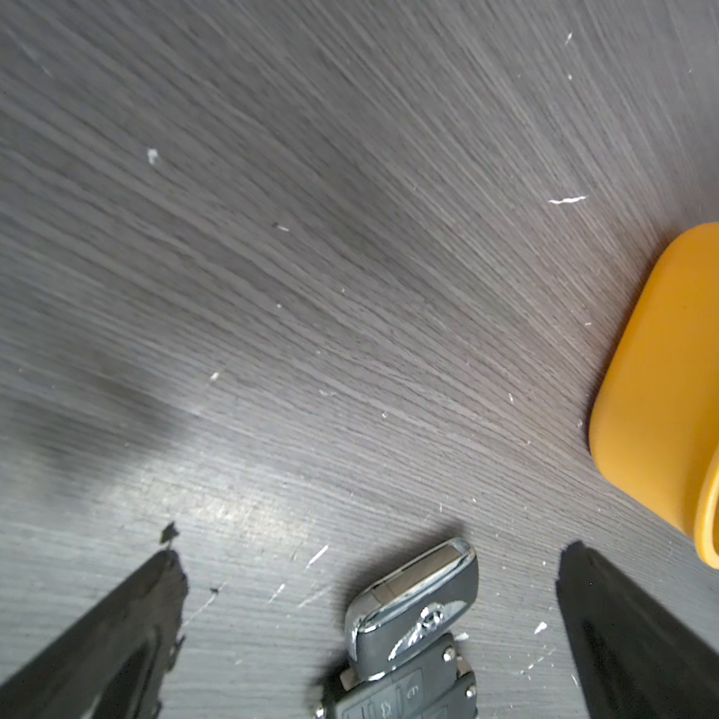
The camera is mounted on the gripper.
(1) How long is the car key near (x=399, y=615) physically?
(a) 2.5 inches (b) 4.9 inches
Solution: (a)
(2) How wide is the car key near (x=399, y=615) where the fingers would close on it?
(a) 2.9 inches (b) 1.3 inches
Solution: (b)
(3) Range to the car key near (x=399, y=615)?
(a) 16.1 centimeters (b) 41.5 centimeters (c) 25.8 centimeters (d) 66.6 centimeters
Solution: (a)
